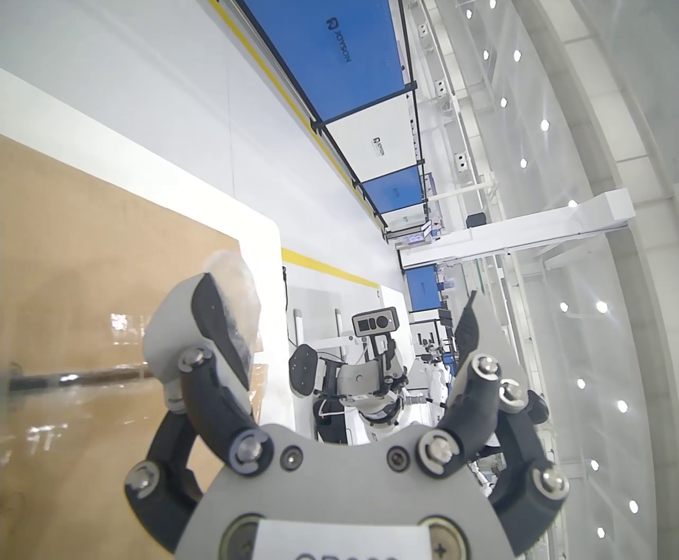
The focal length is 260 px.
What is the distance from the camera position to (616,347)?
443.9cm

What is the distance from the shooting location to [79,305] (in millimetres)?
127

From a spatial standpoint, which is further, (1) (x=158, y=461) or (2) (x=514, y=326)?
(2) (x=514, y=326)

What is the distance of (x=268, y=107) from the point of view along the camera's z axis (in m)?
1.955

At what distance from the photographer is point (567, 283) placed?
17.443ft

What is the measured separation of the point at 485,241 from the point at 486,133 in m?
2.848

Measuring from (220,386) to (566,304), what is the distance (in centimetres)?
720.2

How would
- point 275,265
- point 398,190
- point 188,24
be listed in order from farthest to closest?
point 398,190 > point 188,24 > point 275,265

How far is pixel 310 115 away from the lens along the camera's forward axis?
2700 mm

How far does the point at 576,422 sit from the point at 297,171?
7.414m

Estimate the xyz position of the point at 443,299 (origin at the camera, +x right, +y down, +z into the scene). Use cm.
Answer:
(239.1, 48.0, 617.5)

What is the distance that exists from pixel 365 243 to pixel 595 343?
515.9cm

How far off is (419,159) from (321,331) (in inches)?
112.87

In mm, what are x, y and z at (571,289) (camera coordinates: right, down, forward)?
(4867, 210, 5252)

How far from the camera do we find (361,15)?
5.861 feet

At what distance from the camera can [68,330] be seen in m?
0.120

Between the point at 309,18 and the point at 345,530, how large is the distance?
8.686 ft

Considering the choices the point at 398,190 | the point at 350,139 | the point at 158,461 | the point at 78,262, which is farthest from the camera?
the point at 398,190

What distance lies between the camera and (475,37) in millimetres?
5293

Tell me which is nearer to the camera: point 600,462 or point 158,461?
point 158,461

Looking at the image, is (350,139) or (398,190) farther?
(398,190)

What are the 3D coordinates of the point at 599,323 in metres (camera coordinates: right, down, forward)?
(5.011, 0.866, 4.710)

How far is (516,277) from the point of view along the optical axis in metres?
6.208
